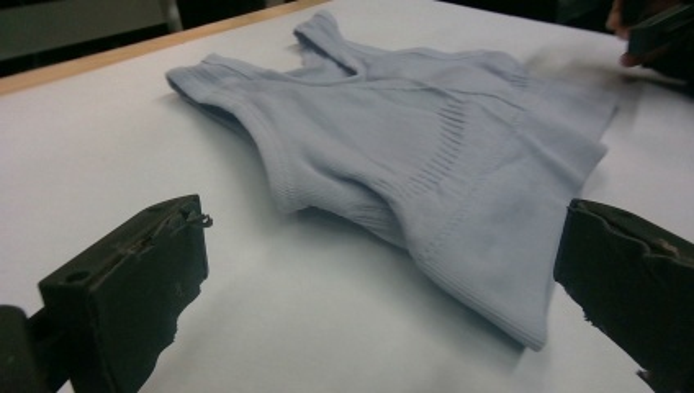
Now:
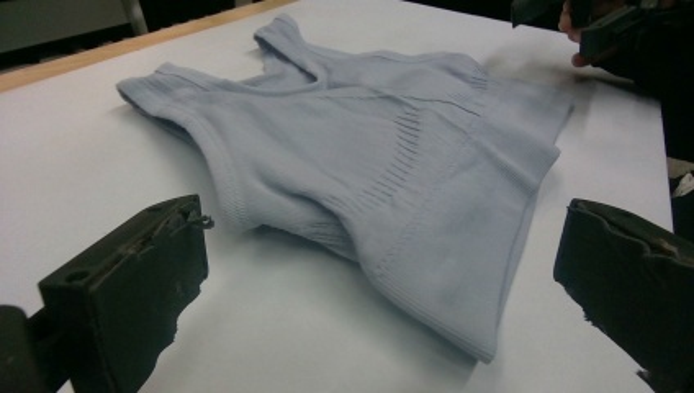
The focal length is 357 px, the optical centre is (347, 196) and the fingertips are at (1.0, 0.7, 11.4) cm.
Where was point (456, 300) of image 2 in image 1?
[504, 287]
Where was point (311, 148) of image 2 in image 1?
[356, 136]
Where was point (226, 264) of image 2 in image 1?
[271, 244]
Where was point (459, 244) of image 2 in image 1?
[505, 234]
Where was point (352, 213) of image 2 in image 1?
[401, 197]
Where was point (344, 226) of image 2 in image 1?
[392, 210]
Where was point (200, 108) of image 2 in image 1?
[248, 95]
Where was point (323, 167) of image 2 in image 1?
[368, 155]
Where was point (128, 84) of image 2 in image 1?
[177, 72]
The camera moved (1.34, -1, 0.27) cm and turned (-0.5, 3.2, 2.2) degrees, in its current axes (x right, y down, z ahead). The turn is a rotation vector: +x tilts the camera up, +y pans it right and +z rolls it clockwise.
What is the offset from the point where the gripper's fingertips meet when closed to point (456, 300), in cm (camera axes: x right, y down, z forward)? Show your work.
Same point in image 1: (504, 287)
Lens distortion: small
With the camera's turn undone = (504, 287) rotated by (0.5, -3.2, -2.2) degrees = (484, 276)
Disparity in x = 484 − 456 = 28 px
Pixels from centre = 484 − 347 = 137 px
Depth = (focal length × move right − pixels from centre × move ahead) / disparity = (357 × 1.34 − 137 × 0.27) / 28 = (478.38 − 36.99) / 28 = 441.39 / 28 = 15.8 cm
Right of the camera = (x − centre x) × depth / focal length = (456 − 347) × 15.8 / 357 = 4.8 cm
Down from the camera = (y − centre y) × depth / focal length = (300 − 196) × 15.8 / 357 = 4.6 cm
From the fingertips = (right, down, depth) − fingertips = (4.8, 4.6, 15.8) − (1.0, 0.7, 11.4) = (3.8, 3.9, 4.4) cm
Is that point where the fingertips would close? no
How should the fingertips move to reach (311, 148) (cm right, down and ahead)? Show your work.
Same point in image 1: (356, 136)
Lens distortion: small
With the camera's turn undone = (356, 136) rotated by (0.5, -3.2, -2.2) degrees = (334, 133)
Disparity in x = 334 − 311 = 23 px
Pixels from centre = 334 − 347 = -13 px
Depth = (focal length × move right − pixels from centre × move ahead) / disparity = (357 × 1.34 − (-13) × 0.27) / 23 = (478.38 − (-3.51)) / 23 = 481.89 / 23 = 21.0 cm
Right of the camera = (x − centre x) × depth / focal length = (311 − 347) × 21.0 / 357 = -2.1 cm
Down from the camera = (y − centre y) × depth / focal length = (148 − 196) × 21.0 / 357 = -2.8 cm
From the fingertips = (right, down, depth) − fingertips = (-2.1, -2.8, 21.0) − (1.0, 0.7, 11.4) = (-3.1, -3.5, 9.6) cm
Is that point where the fingertips would close? no
